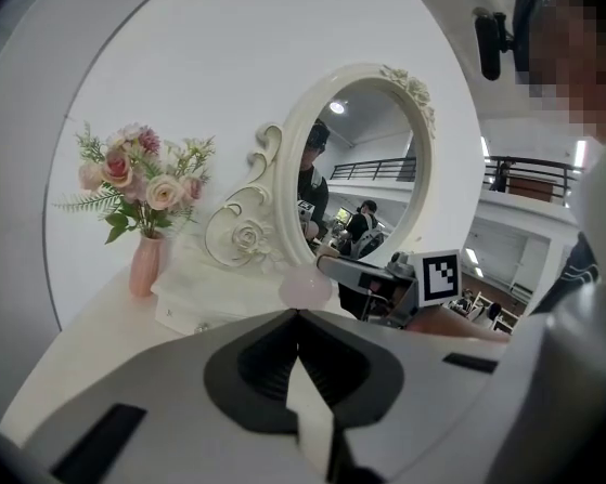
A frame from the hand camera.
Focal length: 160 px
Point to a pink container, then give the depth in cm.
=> (306,289), 24.3 cm
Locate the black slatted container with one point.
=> Not visible
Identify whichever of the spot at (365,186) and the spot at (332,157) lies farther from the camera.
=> The spot at (365,186)
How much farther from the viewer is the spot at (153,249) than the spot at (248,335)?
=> 14.8 cm
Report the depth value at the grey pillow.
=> No grey pillow visible
